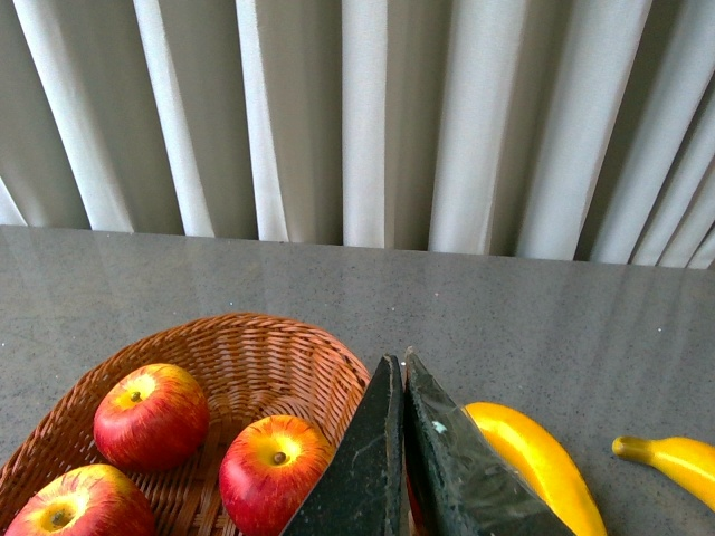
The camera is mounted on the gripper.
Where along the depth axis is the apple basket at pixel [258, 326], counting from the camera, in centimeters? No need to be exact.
40
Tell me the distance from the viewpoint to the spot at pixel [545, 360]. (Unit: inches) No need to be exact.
18
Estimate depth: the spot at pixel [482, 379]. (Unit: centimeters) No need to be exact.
44
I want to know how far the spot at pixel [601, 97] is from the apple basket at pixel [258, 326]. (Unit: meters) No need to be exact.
0.46
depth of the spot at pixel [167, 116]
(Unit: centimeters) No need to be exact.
57
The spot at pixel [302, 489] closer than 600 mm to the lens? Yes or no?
Yes.
